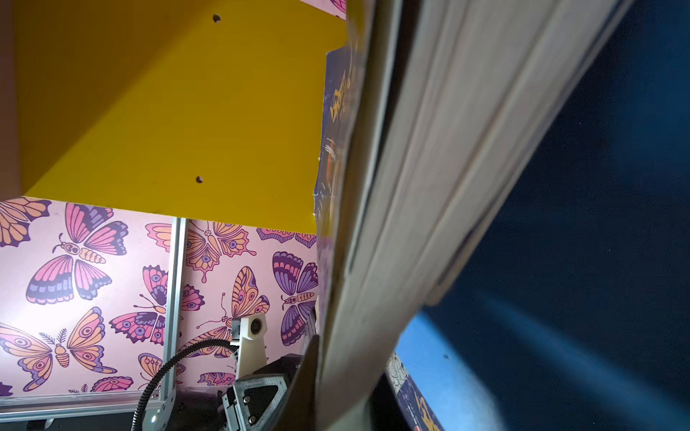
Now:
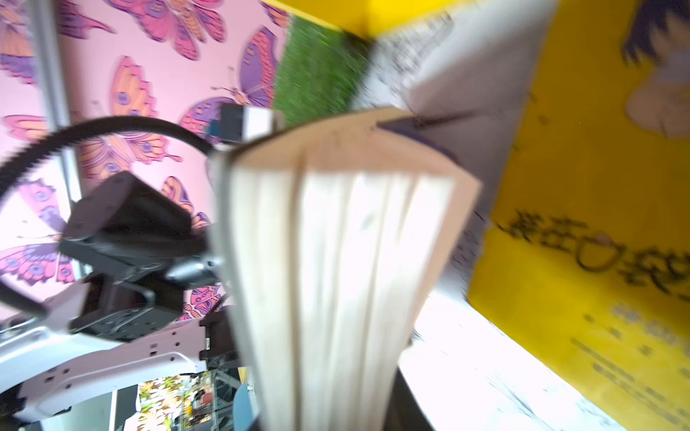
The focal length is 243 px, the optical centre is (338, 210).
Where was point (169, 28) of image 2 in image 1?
hidden
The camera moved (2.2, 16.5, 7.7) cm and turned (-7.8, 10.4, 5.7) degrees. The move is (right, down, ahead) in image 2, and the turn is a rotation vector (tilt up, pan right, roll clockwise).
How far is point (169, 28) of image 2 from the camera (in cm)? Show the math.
In image 1: hidden, so can't triangulate
Estimated depth ≈ 47.8 cm
